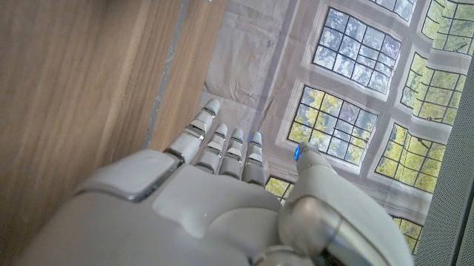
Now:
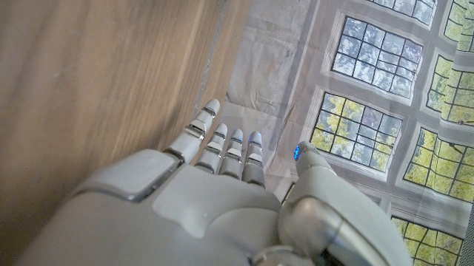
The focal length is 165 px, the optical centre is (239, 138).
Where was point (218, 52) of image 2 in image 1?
[186, 38]
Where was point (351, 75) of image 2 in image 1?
[331, 69]
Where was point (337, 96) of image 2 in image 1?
[316, 90]
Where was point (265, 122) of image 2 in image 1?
[244, 114]
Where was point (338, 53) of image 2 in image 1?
[319, 46]
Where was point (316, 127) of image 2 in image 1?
[295, 120]
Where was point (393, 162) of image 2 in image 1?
[367, 156]
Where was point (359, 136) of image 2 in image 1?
[336, 130]
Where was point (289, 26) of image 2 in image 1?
[271, 14]
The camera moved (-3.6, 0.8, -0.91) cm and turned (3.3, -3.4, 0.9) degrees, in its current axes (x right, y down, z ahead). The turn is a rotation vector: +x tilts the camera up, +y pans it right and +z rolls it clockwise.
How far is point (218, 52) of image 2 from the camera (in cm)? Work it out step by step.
Match in image 1: (186, 38)
Lens distortion: small, but non-square pixels can throw off triangulation
Estimated depth ≈ 30.0 cm
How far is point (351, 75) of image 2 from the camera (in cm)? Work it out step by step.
Match in image 1: (331, 69)
Lens distortion: small, but non-square pixels can throw off triangulation
Estimated depth ≈ 50.9 cm
